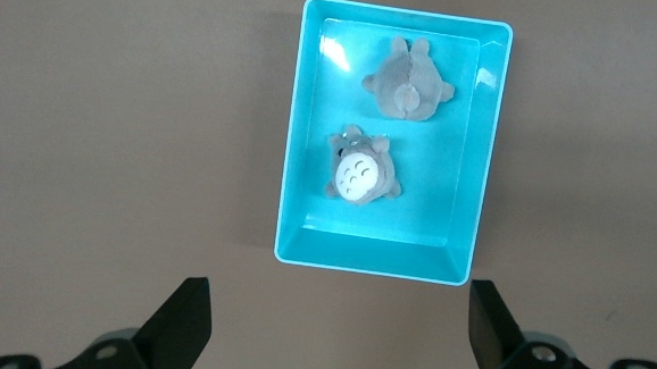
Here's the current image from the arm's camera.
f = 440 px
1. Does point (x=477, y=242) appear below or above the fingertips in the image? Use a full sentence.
In the image, point (x=477, y=242) is above the fingertips.
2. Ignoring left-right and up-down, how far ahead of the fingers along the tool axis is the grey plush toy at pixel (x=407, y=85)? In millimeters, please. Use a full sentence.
Measured along the approach axis, the fingertips are short of the grey plush toy at pixel (x=407, y=85) by 364 mm.
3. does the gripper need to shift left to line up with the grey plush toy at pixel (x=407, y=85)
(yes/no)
No.
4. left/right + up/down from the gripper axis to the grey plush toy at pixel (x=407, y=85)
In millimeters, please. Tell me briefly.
It's 57 mm right and 93 mm up.
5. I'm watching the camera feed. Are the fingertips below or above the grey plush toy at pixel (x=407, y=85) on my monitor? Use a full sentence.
The fingertips appear below the grey plush toy at pixel (x=407, y=85) in the photo.
